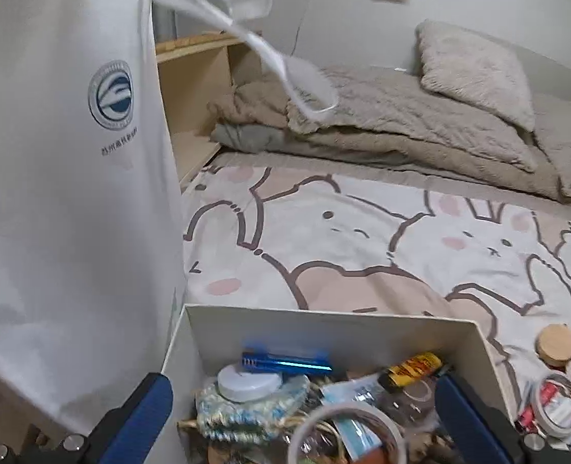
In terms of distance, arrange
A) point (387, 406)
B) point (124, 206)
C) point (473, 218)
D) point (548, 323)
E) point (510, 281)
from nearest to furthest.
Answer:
point (124, 206) → point (387, 406) → point (548, 323) → point (510, 281) → point (473, 218)

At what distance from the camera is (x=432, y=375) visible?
0.769 feet

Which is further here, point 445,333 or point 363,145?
point 363,145

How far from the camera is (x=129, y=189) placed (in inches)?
7.59

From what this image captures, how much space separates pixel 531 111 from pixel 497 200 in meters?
0.43

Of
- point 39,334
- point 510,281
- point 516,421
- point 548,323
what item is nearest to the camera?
point 39,334

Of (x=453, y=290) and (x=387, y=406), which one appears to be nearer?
(x=387, y=406)

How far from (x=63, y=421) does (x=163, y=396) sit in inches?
3.66

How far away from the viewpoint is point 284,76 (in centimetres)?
22.2

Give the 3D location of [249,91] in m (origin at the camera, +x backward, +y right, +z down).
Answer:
(-0.773, -0.097, -0.378)

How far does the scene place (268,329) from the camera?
25.4cm

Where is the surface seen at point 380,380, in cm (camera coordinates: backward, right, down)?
(-22.1, 7.6, 11.6)

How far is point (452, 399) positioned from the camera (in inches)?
3.21

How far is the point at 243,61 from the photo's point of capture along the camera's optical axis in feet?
3.40

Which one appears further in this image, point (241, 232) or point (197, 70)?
point (197, 70)

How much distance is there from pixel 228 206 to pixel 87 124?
42.1 centimetres

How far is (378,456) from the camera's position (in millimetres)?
186

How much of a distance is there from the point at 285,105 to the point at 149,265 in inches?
24.69

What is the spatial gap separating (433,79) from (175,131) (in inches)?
29.77

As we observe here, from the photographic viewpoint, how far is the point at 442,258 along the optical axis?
0.47m

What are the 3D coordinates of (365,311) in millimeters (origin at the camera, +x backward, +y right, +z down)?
(-392, 106, 103)

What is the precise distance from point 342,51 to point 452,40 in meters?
0.39

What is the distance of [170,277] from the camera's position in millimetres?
275
